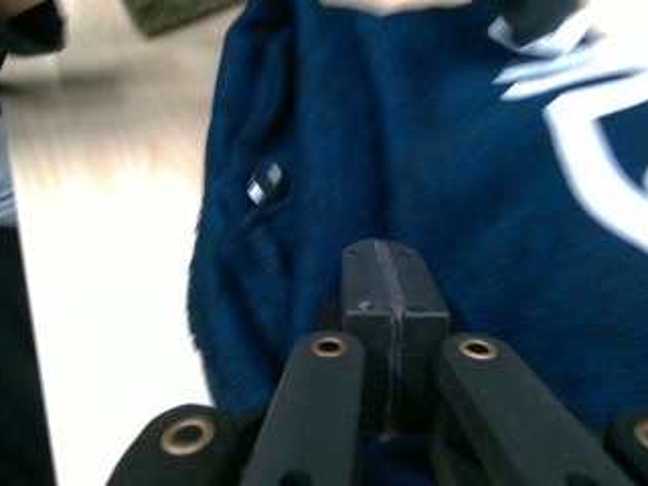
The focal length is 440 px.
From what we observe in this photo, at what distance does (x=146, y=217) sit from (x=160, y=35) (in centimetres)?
15.2

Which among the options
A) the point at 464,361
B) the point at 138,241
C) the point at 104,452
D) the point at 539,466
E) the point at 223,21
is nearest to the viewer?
the point at 539,466

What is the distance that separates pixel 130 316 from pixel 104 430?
0.136 feet

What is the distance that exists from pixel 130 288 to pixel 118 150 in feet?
0.279

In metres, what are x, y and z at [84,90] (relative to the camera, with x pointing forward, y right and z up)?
(0.262, -0.142, 0.090)

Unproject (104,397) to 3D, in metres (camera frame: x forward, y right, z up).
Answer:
(0.155, -0.077, -0.054)

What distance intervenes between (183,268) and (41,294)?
6.0 cm

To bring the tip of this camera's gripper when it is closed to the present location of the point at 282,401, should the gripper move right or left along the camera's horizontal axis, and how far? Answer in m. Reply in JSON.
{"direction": "left", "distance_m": 0.017}

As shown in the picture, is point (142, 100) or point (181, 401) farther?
point (142, 100)

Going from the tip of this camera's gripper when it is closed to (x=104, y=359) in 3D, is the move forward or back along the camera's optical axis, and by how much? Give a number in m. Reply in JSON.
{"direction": "forward", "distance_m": 0.051}

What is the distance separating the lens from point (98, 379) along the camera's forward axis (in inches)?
6.26

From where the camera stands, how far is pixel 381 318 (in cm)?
7.9

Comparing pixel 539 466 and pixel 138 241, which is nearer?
pixel 539 466

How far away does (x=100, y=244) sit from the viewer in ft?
0.636

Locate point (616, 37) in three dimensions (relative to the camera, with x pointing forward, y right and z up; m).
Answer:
(0.231, 0.158, 0.111)

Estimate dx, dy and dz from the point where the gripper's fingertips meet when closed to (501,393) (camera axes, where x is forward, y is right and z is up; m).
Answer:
(-0.052, 0.013, -0.015)

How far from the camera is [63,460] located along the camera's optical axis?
145mm

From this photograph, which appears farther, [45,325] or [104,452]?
[45,325]

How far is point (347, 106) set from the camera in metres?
0.187

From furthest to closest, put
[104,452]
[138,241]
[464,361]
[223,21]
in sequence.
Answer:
[223,21], [138,241], [104,452], [464,361]

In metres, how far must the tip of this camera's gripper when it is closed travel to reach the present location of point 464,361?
0.047

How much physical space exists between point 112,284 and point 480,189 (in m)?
0.151

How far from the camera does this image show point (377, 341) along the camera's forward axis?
0.261 ft

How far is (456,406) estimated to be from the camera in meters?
0.064

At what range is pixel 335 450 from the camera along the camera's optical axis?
0.167 feet

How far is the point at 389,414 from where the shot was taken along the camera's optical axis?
0.082 metres

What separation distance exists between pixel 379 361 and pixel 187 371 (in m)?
0.099
